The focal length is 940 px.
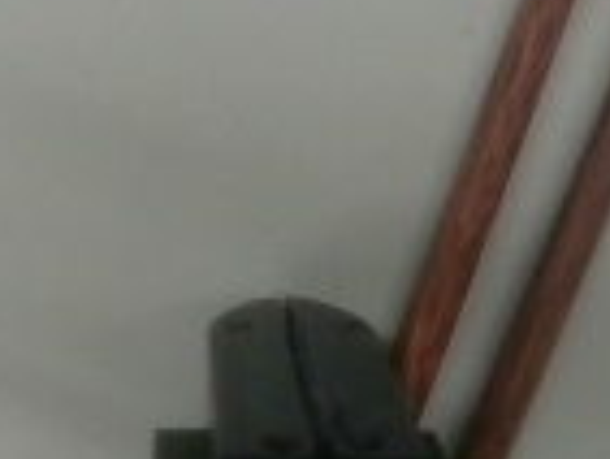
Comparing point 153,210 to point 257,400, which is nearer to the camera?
point 257,400

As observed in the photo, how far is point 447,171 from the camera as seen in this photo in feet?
0.340

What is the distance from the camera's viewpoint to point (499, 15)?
102 mm

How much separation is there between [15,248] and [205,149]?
0.084ft

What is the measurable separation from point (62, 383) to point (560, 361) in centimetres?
5.7

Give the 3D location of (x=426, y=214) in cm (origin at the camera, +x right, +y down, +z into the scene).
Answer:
(1.3, -0.1, 10.4)

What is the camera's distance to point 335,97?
10.4 centimetres

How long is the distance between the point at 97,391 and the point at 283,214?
3.1 centimetres

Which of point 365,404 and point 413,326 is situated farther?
point 413,326

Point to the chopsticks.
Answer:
(478, 188)

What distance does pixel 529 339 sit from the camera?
0.101 metres

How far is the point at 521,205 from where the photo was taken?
0.339 feet

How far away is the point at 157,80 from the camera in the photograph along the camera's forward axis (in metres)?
0.105

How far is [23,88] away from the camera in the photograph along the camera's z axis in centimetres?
10.7

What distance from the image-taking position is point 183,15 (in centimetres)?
10.4

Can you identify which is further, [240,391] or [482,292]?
[482,292]

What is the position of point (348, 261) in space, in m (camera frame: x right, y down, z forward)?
(0.004, 0.004, 0.106)
